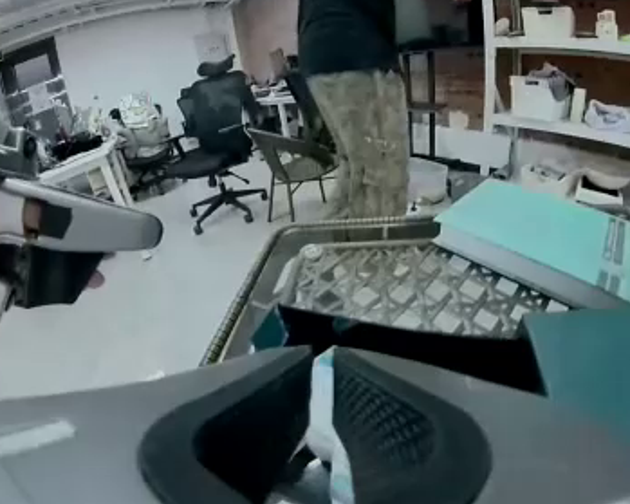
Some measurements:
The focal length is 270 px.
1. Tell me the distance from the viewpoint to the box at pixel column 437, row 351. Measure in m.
0.19 m
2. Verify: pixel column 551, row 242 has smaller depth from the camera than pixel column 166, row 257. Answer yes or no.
yes
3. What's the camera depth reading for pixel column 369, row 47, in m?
0.64 m
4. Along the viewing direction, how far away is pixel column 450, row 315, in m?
0.27 m
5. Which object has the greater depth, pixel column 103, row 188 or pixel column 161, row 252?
pixel column 103, row 188
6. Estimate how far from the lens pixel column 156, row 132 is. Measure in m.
2.83 m
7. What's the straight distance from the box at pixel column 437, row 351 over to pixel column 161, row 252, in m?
2.02 m
